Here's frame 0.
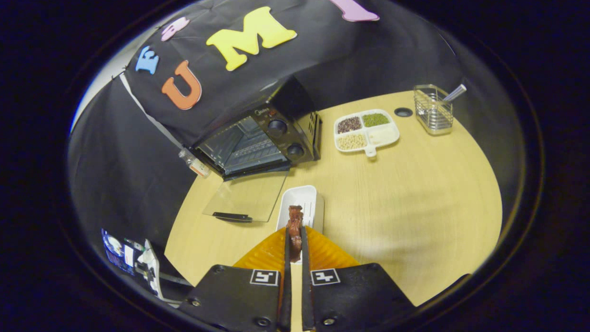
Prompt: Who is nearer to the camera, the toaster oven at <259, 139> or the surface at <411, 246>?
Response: the surface at <411, 246>

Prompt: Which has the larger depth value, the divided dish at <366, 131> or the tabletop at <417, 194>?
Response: the divided dish

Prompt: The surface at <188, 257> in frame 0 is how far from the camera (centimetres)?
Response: about 35.6cm

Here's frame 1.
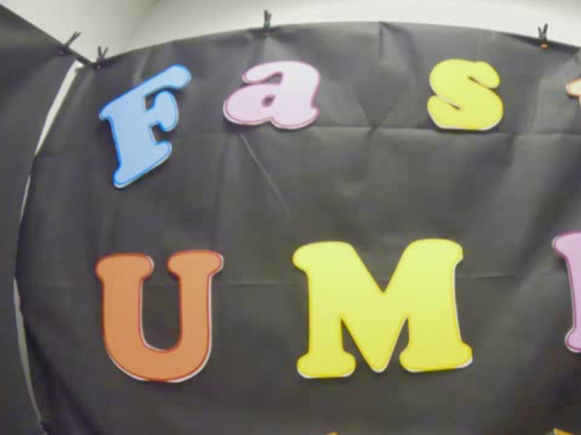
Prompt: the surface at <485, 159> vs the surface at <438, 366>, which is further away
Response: the surface at <485, 159>

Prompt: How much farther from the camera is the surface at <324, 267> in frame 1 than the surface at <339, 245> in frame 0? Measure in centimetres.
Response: 55.7cm

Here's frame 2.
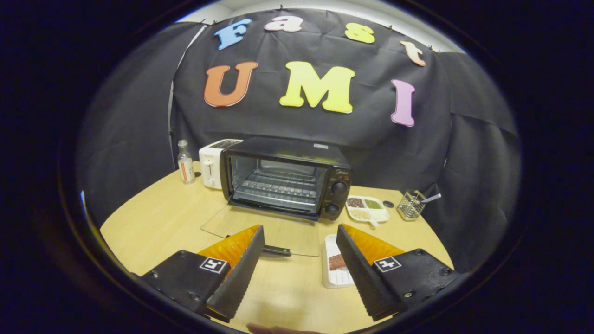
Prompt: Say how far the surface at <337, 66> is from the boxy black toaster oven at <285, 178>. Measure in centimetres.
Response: about 69.4cm

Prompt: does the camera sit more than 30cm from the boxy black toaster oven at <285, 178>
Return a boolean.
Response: true

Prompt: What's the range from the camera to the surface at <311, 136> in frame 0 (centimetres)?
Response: about 35.5cm

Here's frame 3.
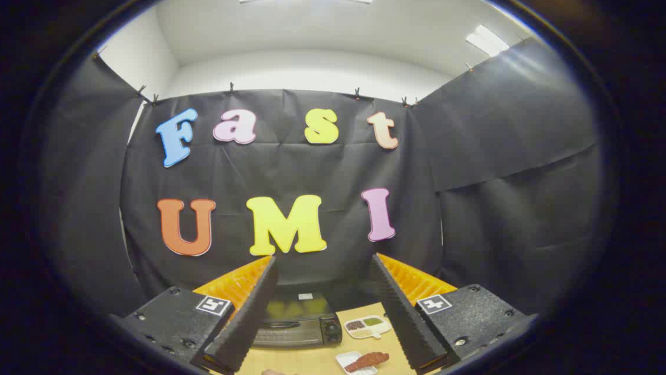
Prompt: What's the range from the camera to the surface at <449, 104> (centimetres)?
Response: about 91.7cm

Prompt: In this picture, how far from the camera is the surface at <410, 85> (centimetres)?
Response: about 158.4cm

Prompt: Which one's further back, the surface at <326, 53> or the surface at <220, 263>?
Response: the surface at <326, 53>

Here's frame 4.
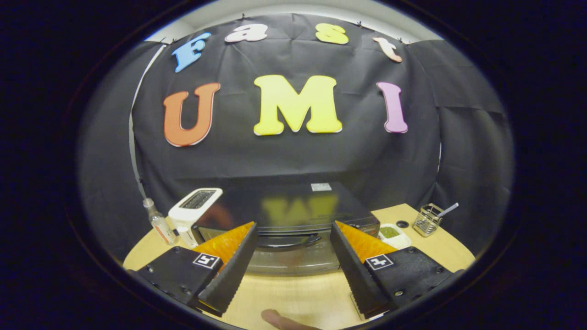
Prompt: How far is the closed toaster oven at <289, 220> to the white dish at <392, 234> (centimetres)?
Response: about 38.2cm

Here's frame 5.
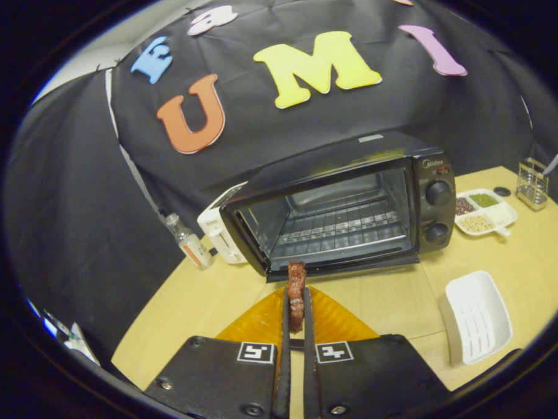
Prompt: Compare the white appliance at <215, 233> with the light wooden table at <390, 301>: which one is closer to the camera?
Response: the light wooden table

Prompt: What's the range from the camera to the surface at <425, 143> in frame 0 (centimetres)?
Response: about 25.4cm

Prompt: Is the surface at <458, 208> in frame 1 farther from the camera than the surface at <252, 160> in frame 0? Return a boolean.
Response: true

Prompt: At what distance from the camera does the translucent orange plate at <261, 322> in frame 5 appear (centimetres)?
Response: about 9.4cm

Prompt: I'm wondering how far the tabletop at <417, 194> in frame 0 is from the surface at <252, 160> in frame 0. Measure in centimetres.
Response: about 44.4cm

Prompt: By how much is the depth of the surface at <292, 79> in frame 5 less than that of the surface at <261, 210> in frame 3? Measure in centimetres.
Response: 30.4cm

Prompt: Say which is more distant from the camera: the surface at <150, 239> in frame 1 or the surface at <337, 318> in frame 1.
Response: the surface at <150, 239> in frame 1

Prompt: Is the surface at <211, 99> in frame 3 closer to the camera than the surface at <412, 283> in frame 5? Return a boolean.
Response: false

